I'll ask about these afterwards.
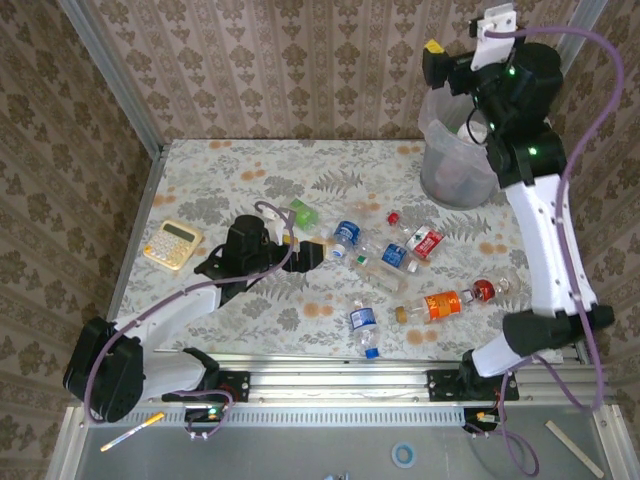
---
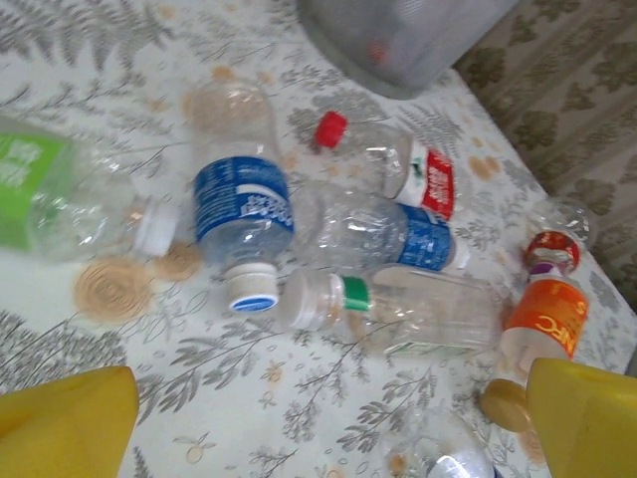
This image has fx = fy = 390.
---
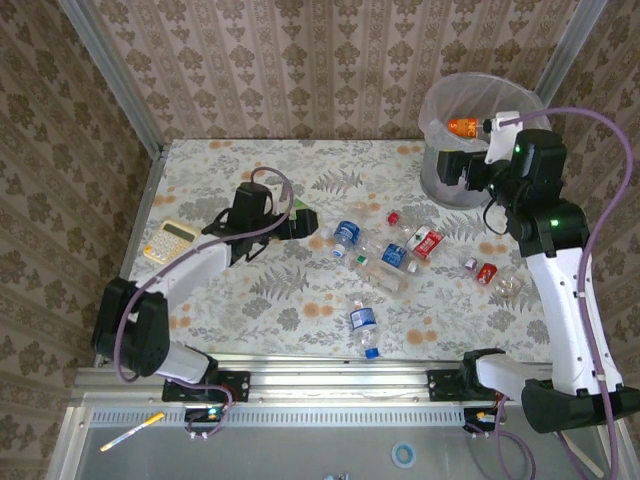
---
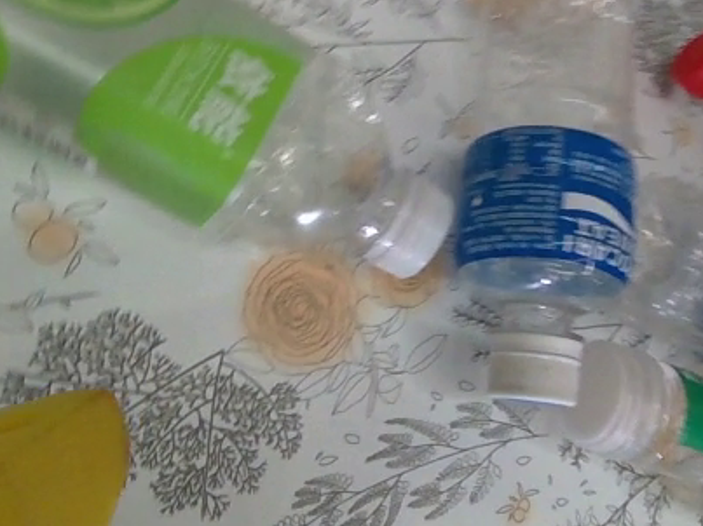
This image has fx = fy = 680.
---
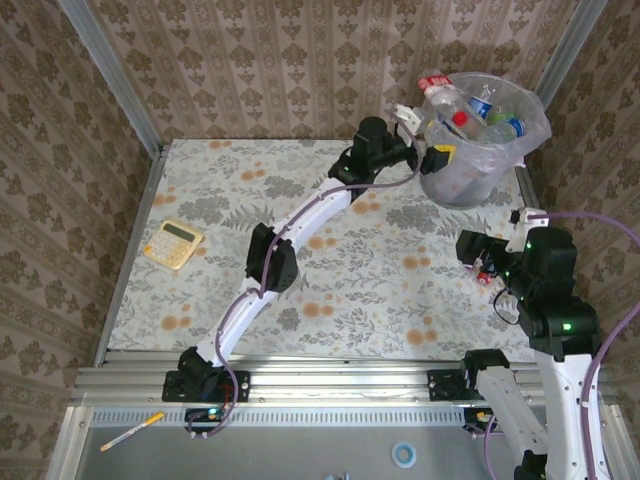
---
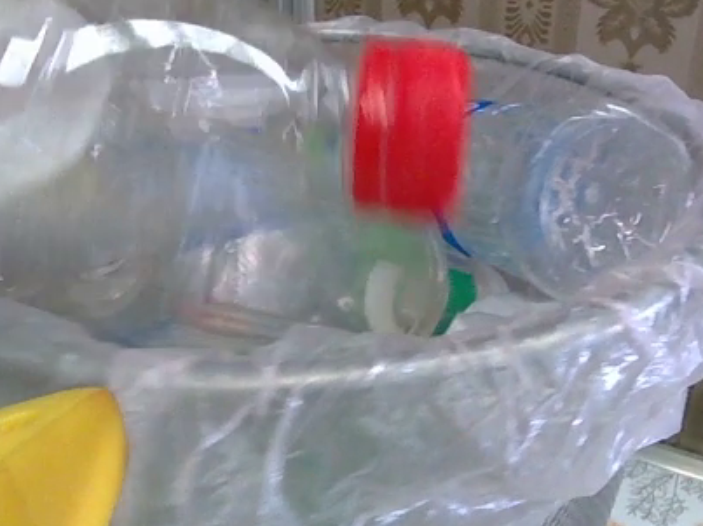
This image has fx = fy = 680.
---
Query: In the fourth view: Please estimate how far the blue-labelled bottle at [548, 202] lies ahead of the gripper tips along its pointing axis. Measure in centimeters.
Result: 12.3 cm.
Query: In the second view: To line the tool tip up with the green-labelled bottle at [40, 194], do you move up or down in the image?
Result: Up.
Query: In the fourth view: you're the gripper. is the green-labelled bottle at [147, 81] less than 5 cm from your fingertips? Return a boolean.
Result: False
